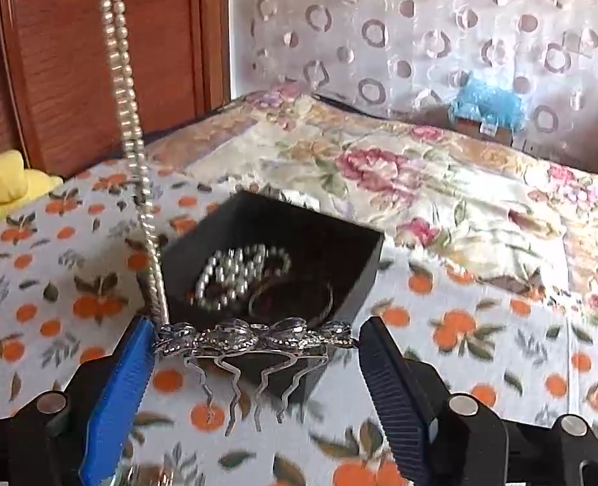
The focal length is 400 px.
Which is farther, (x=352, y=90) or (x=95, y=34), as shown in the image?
(x=352, y=90)

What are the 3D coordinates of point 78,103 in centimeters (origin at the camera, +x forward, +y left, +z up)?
(90.7, 58.2, 37.0)

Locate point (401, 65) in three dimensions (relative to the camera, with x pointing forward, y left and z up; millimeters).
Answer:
(1867, -542, 891)

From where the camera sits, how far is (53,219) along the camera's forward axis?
385 millimetres

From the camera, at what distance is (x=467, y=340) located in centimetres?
28.2

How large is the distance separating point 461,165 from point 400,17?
1032mm

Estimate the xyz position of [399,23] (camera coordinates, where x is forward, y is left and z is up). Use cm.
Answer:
(174.6, -52.3, 107.3)

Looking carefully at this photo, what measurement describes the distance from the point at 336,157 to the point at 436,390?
1.13 m

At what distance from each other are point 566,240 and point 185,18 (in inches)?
52.32

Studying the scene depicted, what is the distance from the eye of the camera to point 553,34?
1430mm

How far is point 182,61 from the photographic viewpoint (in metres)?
1.22

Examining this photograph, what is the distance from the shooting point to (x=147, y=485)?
0.19 meters

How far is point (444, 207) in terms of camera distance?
968mm

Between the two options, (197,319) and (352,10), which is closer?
(197,319)

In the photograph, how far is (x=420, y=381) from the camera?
0.09m

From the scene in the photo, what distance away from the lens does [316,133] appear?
4.278ft

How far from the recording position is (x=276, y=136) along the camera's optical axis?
1.25m

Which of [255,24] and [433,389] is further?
[255,24]

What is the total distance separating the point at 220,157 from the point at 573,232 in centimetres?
99.1

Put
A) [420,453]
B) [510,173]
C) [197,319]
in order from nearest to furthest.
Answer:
[420,453]
[197,319]
[510,173]

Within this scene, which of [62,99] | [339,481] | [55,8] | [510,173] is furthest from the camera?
[510,173]

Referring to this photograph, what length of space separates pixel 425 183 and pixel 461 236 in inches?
9.72

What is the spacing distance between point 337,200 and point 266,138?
393 mm
